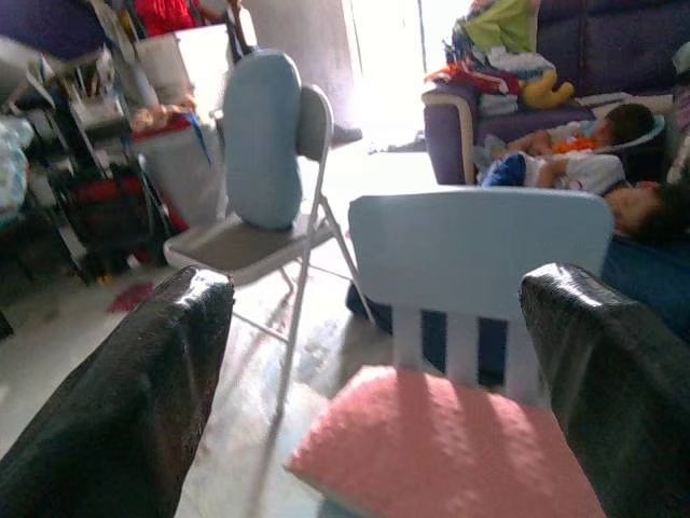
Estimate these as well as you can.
- pixel of the pillow: 441,441
